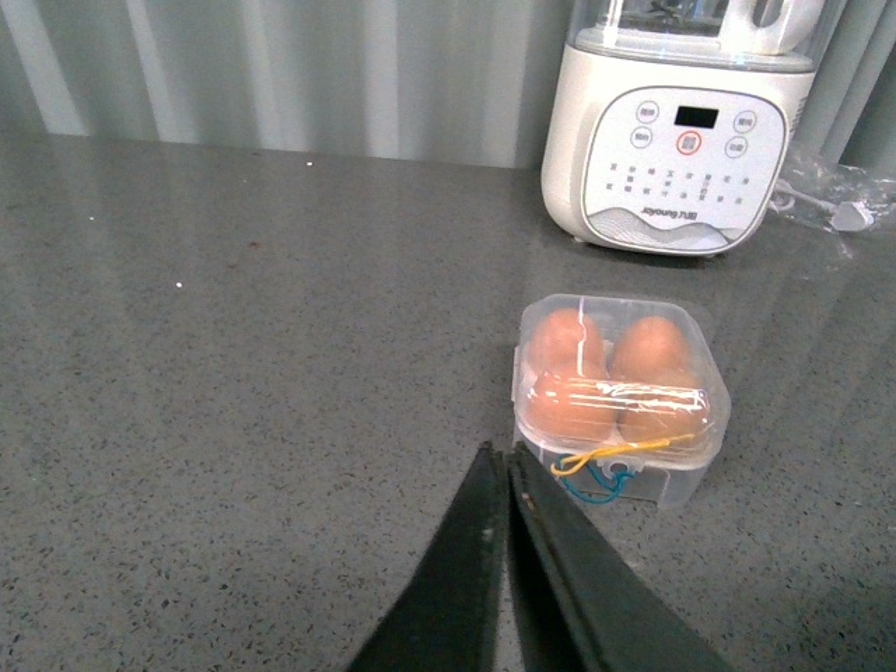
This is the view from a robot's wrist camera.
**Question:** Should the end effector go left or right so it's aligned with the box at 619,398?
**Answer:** Right.

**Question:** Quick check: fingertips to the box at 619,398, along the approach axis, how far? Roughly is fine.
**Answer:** Approx. 14 centimeters.

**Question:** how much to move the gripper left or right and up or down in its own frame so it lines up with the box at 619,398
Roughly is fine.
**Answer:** Right 7 centimeters / down 8 centimeters.

